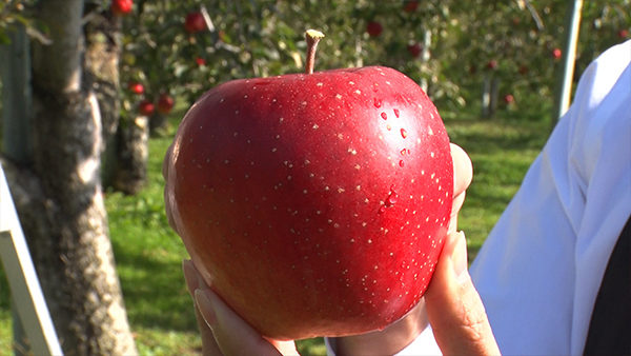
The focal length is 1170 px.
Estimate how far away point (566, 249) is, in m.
0.510
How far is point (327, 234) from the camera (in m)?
0.401
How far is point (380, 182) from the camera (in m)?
0.403
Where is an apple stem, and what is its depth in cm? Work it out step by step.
Location: (311, 47)
Edges: (308, 73), (314, 30)
Span in pixels = √((314 - 308)² + (73 - 30)²) = 43 px
Real span ≈ 1.6 cm
Depth = focal length · real span / span in pixels = 1170 · 1.6 / 43 = 43.5 cm
